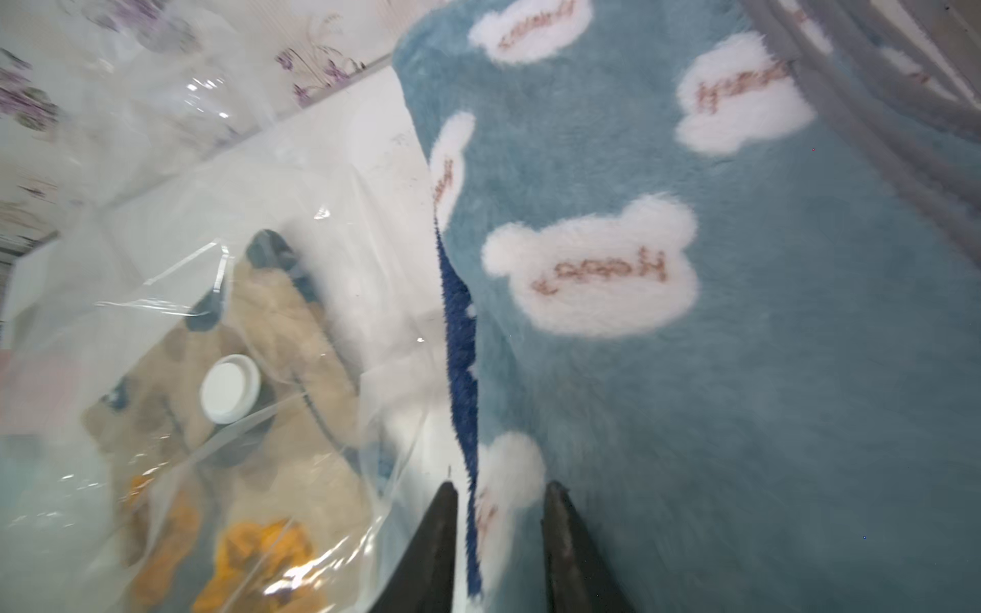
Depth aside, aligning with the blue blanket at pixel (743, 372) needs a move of 6.7 cm to the right and 3.1 cm up.
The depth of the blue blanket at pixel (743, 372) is 9.3 cm.
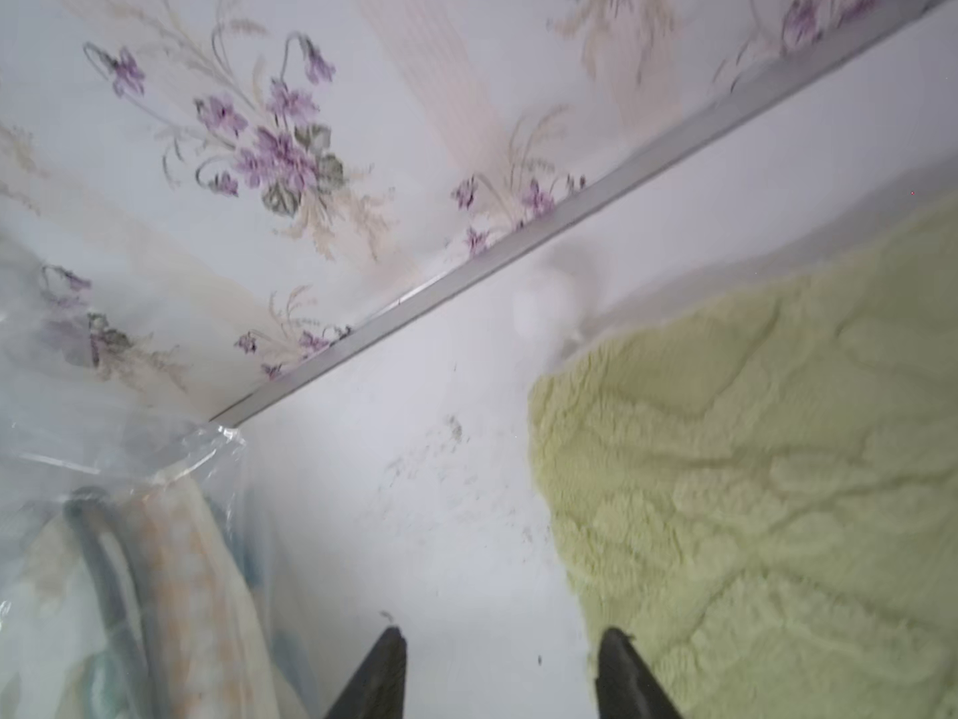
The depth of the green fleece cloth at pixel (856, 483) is 16.4 cm.
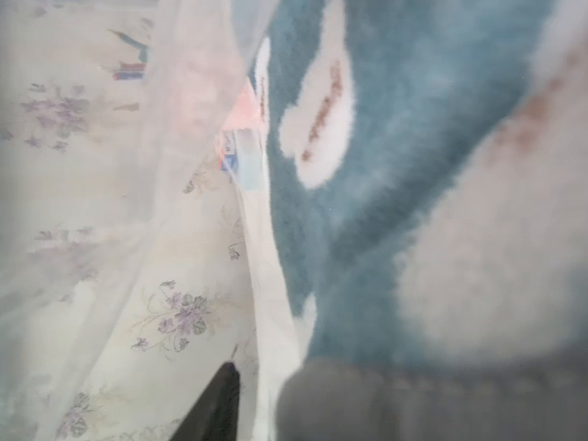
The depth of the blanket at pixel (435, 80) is 6.9 cm.
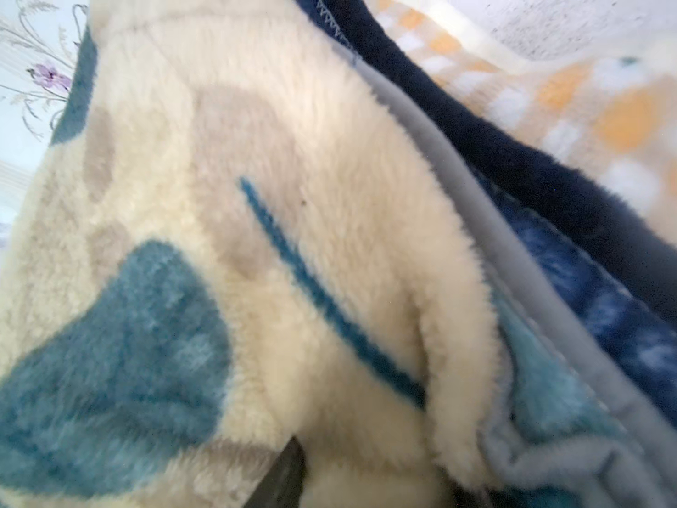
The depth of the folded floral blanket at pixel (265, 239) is 8.5 cm.
